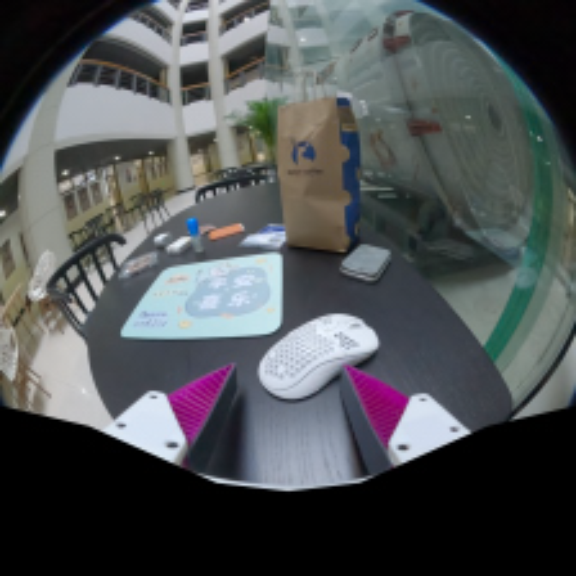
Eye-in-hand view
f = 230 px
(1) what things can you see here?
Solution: there's a white computer mouse, a light green mat, a paper bag, a grey flat case-like item, some small items and a few chairs around a dark table.
(2) Work out how far the point at 250,304 is from the camera's viewpoint.
Solution: around 12.3 in
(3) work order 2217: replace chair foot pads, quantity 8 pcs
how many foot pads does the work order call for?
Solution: 8 pcs
(4) Tell me if the point at 286,443 is farther away than the point at 178,261.
Solution: no
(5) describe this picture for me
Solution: a gripper with pink-lined fingers reaches over a dark table in a multi-storey building's atrium, with a white mouse right in front of it and a mat and a bag further back.
